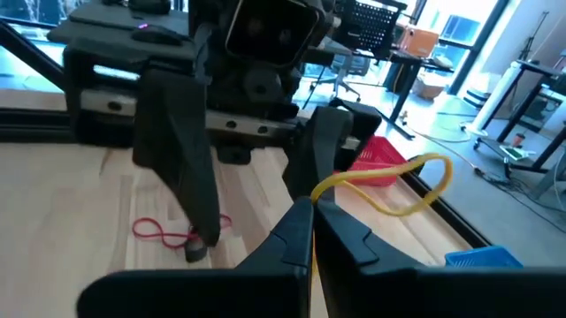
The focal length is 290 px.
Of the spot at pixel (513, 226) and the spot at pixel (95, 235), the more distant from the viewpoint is the spot at pixel (513, 226).
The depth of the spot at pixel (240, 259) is 341 millimeters.
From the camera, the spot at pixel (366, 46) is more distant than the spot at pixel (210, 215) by 2099 millimeters.
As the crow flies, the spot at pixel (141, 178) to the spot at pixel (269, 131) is 311 millimeters.
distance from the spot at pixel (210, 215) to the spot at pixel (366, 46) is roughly 2368 millimeters
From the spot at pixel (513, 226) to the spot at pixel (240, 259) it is 2496 millimeters.
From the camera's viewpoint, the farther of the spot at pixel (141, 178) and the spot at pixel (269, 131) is the spot at pixel (141, 178).
